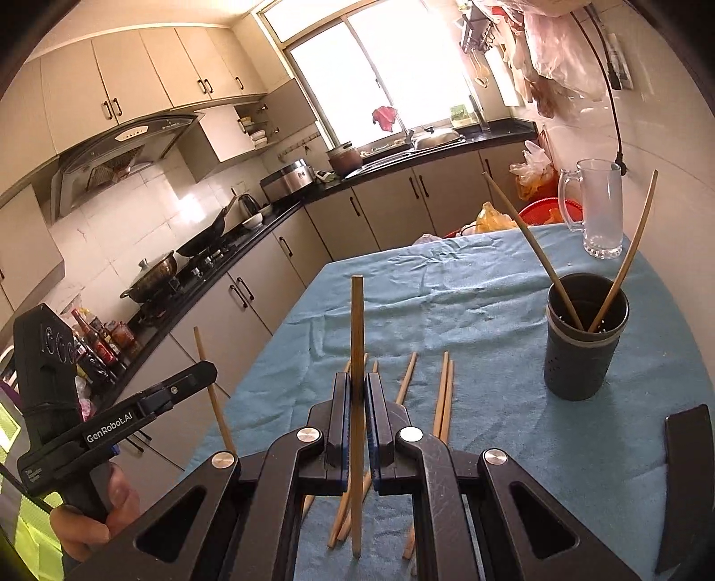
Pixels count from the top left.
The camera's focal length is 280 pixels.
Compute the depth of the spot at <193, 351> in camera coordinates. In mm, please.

The spot at <193, 351> sits about 932 mm away.

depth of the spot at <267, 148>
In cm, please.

Somewhere near 187.1 cm.

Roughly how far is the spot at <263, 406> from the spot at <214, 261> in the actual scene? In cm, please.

I get 103.6 cm.

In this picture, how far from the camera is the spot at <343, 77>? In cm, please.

148.4 cm.

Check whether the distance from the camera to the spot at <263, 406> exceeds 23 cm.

yes

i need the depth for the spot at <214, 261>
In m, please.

Estimated at 1.186 m.

